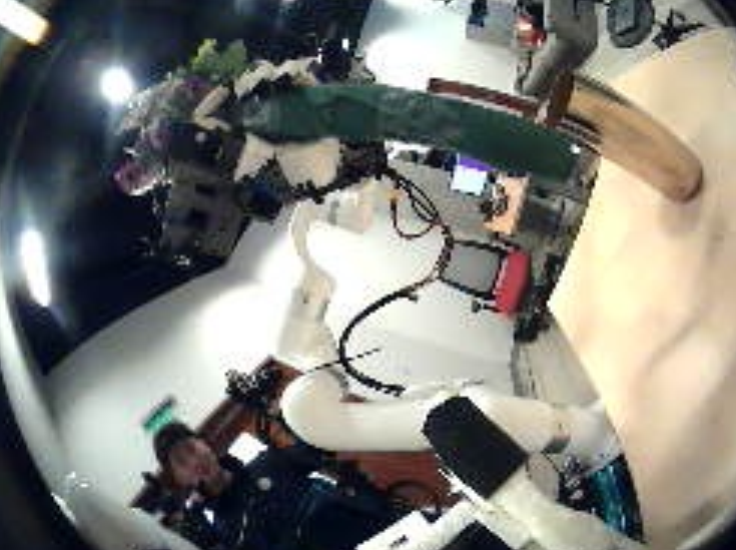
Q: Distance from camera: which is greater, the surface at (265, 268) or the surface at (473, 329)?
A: surface at (265, 268)
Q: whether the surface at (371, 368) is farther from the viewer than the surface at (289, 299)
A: yep
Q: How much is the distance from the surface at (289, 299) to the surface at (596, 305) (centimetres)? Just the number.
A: 63
